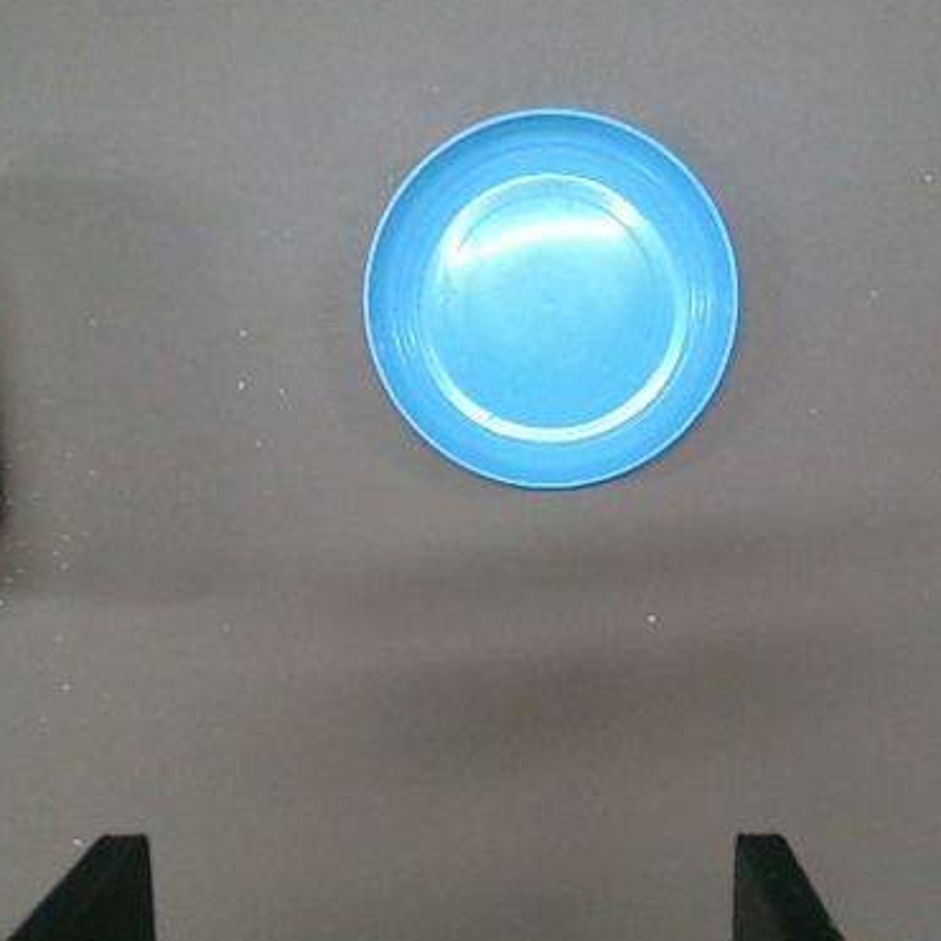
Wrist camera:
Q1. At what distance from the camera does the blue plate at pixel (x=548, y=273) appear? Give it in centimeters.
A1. About 53.9 cm.

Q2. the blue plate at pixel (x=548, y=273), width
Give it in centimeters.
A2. About 19.9 cm.

